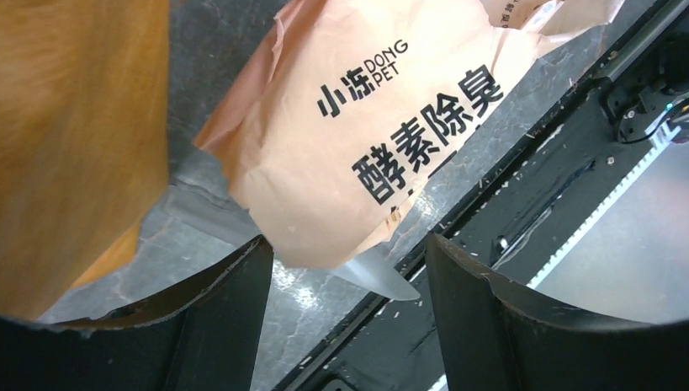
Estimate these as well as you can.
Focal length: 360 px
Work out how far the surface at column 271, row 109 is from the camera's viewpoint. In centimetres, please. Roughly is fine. 15 centimetres
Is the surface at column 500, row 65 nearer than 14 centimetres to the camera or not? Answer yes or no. no
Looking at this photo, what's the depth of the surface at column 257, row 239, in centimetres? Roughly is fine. 14 centimetres
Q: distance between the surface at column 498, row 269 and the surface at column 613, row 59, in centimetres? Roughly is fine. 27 centimetres
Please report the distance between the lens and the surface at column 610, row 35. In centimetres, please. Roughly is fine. 39 centimetres
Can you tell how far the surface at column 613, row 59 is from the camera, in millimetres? 396 millimetres
